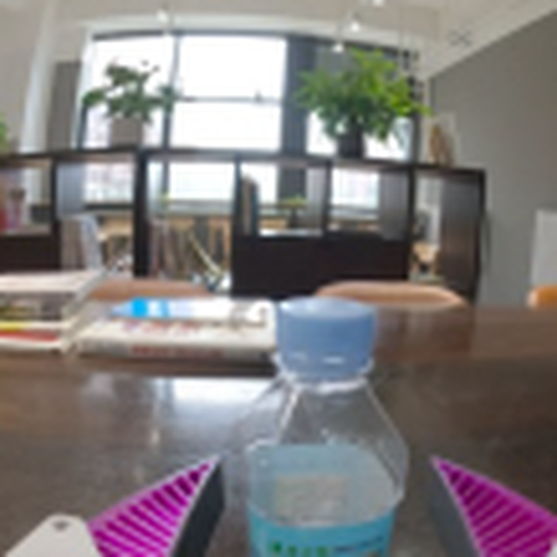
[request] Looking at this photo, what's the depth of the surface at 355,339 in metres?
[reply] 0.138
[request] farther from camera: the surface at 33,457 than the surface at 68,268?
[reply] Nope
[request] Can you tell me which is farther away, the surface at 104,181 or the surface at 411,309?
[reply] surface at 104,181
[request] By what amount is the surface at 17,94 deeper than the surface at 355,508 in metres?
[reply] 4.755
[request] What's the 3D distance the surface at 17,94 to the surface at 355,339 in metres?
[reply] 6.461
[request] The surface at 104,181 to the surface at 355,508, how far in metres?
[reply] 6.298
